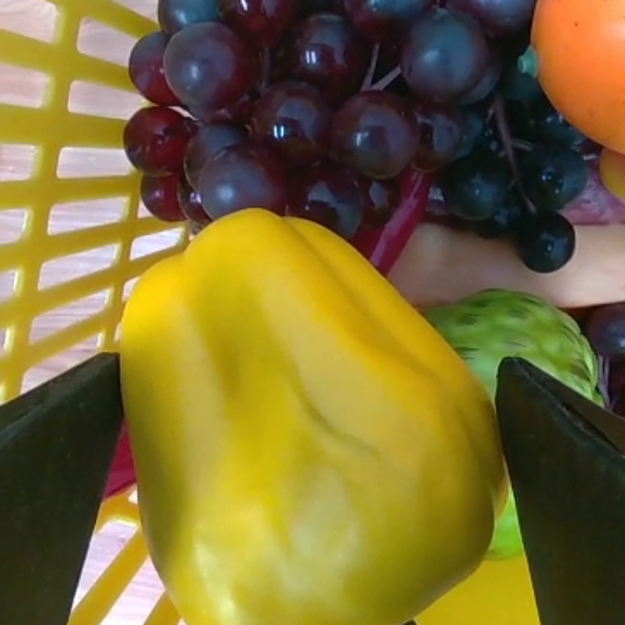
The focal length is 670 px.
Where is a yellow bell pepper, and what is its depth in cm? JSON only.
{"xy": [321, 479], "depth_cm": 10.8}
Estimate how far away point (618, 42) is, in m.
0.134
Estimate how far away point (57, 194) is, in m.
0.173
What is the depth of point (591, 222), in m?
0.217
